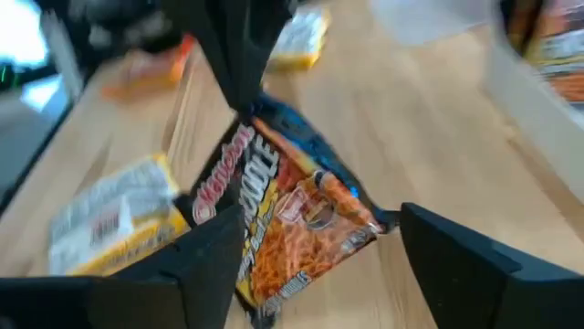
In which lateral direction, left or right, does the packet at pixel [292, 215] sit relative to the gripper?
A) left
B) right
A
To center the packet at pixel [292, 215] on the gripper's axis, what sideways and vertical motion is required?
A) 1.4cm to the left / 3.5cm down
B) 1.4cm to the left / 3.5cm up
A
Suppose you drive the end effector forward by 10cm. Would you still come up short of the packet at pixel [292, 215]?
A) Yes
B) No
B
